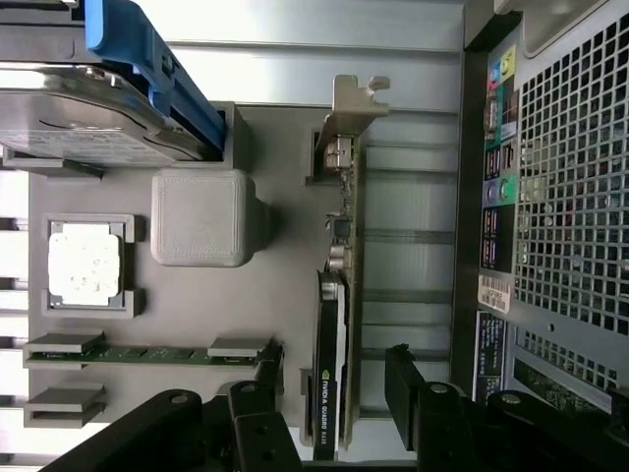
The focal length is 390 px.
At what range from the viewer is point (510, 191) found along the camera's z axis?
0.678 ft

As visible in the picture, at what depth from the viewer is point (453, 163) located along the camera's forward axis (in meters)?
0.257

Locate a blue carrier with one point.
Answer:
(139, 60)

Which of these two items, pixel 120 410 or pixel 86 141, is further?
pixel 120 410

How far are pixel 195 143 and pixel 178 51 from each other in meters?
0.110

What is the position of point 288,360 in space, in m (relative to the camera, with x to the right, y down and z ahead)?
(-0.017, 0.080, 0.258)

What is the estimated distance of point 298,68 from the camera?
0.255 metres

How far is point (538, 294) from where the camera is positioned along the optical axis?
0.179 m

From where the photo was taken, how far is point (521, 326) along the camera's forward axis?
7.54 inches

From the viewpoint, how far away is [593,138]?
0.489ft

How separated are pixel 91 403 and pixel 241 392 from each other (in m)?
0.197

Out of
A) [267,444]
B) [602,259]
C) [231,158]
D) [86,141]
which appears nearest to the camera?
[267,444]

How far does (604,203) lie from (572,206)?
0.059 feet

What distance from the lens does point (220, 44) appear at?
255mm

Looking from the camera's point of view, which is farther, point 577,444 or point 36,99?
point 36,99

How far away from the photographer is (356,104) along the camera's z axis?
13.1 cm

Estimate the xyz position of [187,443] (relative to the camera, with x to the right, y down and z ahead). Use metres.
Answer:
(-0.030, 0.048, 0.090)

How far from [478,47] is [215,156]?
0.558ft
